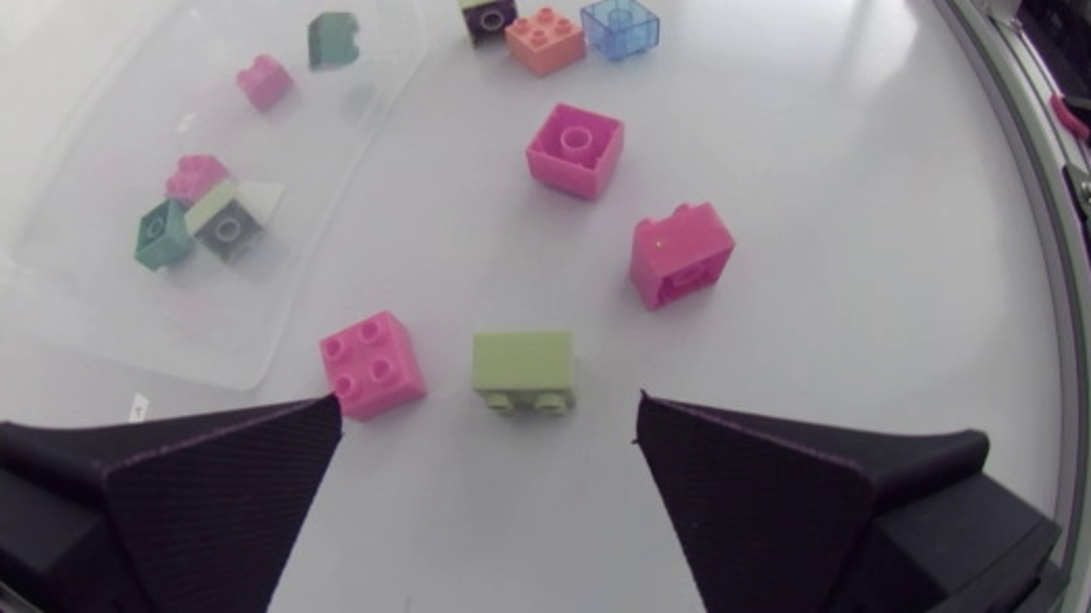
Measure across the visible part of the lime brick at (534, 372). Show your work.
Actual size ≈ 3.1 cm
Edges: (472, 372), (572, 372)
Size in pixels = 572 - 472 = 100 px
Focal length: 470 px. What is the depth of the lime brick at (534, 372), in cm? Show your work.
Depth = focal length * actual size / size in pixels = 470 * 3.1 / 100 = 14.6 cm
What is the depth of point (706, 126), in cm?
20.1
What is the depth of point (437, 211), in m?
0.212
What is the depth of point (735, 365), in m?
0.156
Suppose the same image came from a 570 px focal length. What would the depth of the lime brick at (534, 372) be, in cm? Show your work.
Depth = focal length * actual size / size in pixels = 570 * 3.1 / 100 = 17.7 cm
